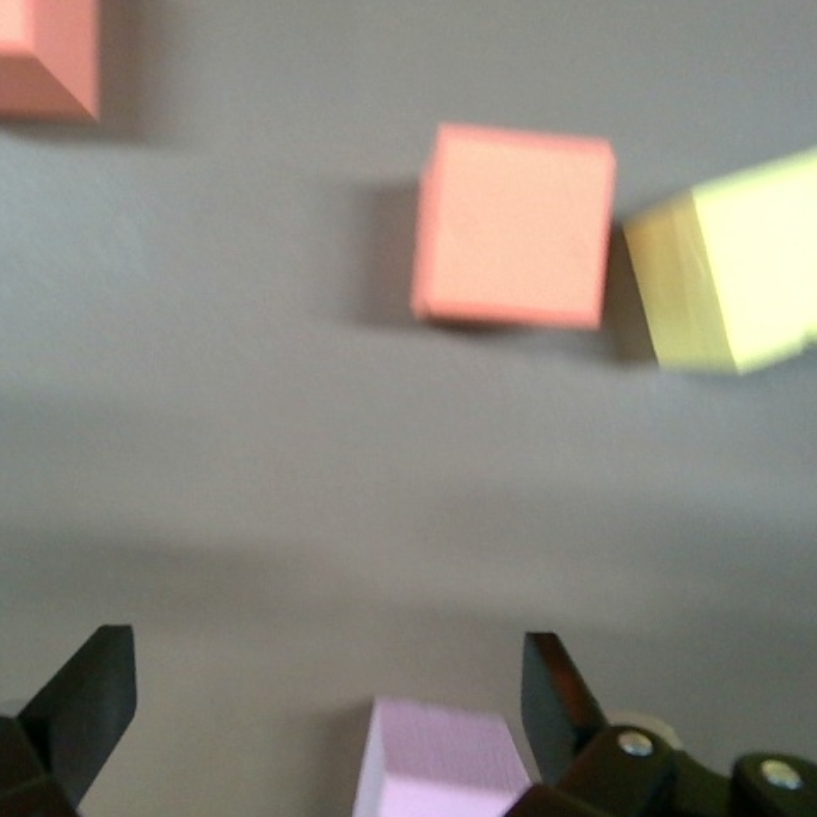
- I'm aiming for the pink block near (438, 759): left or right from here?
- right
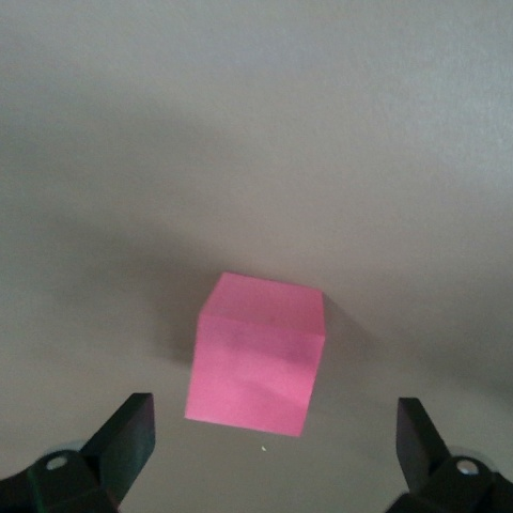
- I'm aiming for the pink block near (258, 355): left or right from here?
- left
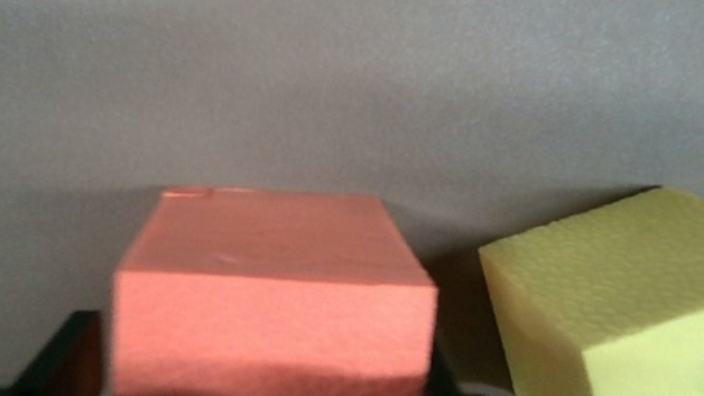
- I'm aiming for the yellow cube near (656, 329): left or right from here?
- right
